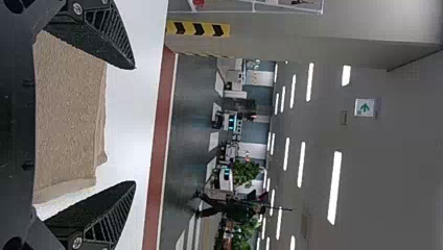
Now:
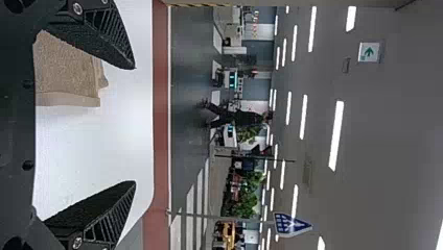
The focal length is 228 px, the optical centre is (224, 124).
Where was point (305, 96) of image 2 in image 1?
[303, 143]
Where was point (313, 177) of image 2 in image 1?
[311, 230]
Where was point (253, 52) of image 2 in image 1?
[253, 97]
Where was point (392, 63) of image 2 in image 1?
[388, 119]
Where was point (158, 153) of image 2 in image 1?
[150, 196]
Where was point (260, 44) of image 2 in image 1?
[260, 89]
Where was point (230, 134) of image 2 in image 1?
[226, 177]
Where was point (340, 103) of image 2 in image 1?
[337, 154]
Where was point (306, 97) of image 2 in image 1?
[304, 144]
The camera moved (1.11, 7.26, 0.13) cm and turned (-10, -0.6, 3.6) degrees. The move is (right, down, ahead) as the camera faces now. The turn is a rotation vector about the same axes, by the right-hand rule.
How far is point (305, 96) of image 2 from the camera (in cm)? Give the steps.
Same point in image 1: (303, 143)
Lens distortion: small
With the camera's turn undone = (303, 143) rotated by (10, 0.6, -3.6) degrees = (306, 98)
Disparity in y = 98 − 96 = 2 px, too small to triangulate
Depth ≈ 638.5 cm
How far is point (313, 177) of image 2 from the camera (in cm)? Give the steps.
Same point in image 1: (311, 230)
Lens distortion: small
With the camera's turn undone = (311, 230) rotated by (10, 0.6, -3.6) degrees = (313, 180)
Disparity in y = 180 − 177 = 3 px, too small to triangulate
Depth ≈ 526.1 cm
